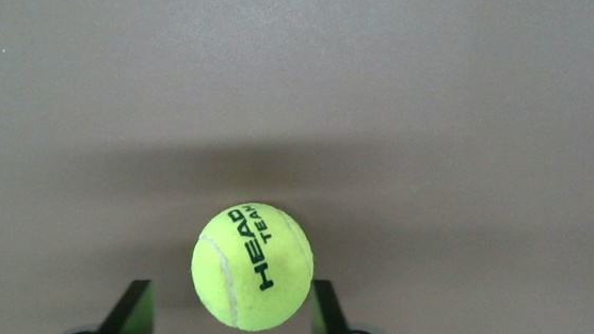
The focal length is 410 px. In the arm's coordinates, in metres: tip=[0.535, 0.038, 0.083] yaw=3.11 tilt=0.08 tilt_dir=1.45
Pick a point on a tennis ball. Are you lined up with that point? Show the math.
Tennis ball: pixel (252, 255)
Where the gripper would land: (236, 260)
Gap right in the image ~ 0.008 m
Gap up in the image ~ 0.002 m
Image right, in the arm's axes = (cos(yaw), sin(yaw)) = (cos(3.11), sin(3.11)) = (-1.000, 0.032)
Image up, in the arm's axes = (-sin(yaw), cos(yaw)) = (-0.032, -1.000)
Move = gap right * image right + gap up * image up = 0.008 * (-1.000, 0.032) + 0.002 * (-0.032, -1.000) = (-0.008, -0.002) m
Goal = tip + move = (0.535, 0.038) + (-0.008, -0.002) = (0.527, 0.036) m
Length of the move = sqrt((-0.008)**2 + (-0.002)**2) = 0.008 m
Lined up (within 0.02 m)? 0.008 < 0.02, so yes
